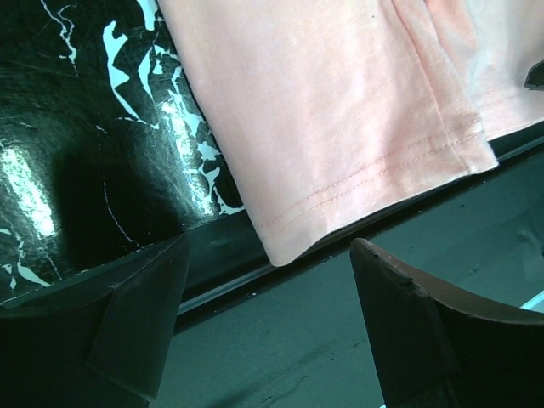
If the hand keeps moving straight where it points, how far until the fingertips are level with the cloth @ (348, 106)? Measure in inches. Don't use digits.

Two inches

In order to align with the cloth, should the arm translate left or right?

Right

